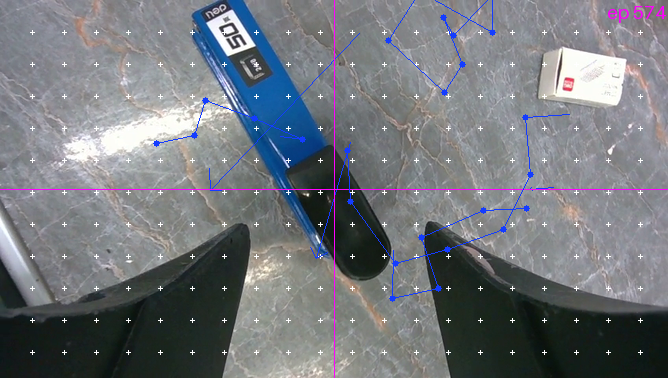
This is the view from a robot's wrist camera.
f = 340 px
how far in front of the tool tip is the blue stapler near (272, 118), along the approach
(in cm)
3.7
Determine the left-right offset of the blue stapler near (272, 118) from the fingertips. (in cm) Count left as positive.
+2.7
